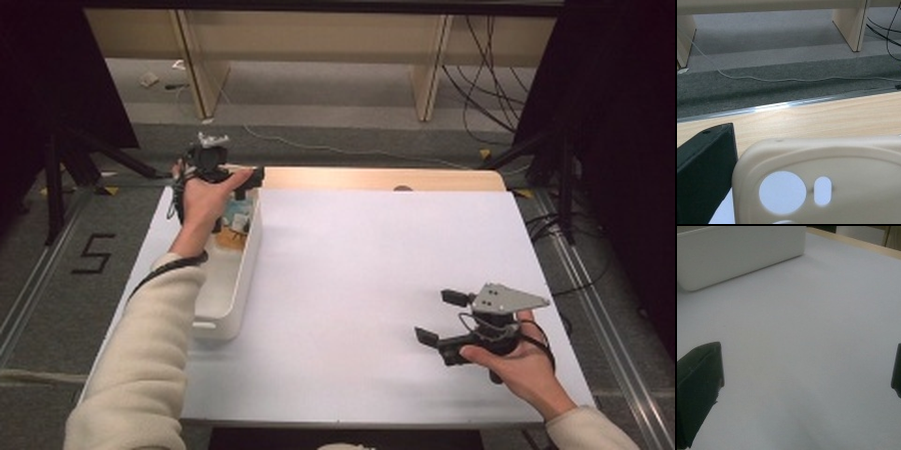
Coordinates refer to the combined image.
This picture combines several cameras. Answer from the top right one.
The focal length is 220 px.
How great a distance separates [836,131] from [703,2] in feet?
4.438

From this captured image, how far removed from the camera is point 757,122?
0.335 m

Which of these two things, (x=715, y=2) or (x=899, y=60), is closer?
(x=715, y=2)

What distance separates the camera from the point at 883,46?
1.642 metres

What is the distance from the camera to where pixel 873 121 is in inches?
12.49

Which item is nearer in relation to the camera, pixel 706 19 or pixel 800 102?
pixel 800 102

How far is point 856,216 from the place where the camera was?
0.075 metres

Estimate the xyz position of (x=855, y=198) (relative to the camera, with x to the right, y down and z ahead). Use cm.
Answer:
(2.3, 3.0, 7.4)

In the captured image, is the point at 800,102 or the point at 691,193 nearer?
the point at 691,193

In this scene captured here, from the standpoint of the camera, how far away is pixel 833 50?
5.371ft

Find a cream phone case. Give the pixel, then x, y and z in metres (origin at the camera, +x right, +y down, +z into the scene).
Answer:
(831,188), at (0.014, 0.026, 0.075)

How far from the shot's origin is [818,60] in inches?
61.09

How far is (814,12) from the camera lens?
2110mm

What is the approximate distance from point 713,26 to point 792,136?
1.907 metres

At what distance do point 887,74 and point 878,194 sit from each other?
1.505 metres

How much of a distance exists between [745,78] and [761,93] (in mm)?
178

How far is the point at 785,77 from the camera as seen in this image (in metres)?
1.440

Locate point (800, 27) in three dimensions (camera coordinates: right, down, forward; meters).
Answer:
(0.101, -0.728, 1.916)
